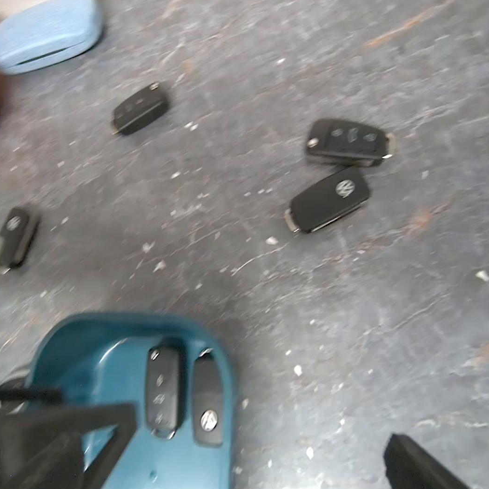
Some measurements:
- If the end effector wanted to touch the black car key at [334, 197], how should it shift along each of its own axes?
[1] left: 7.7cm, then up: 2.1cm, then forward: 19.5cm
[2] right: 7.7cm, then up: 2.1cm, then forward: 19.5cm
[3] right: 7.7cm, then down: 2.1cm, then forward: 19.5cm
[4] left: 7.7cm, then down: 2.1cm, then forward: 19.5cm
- [2] right: 7.7cm, then up: 2.1cm, then forward: 19.5cm
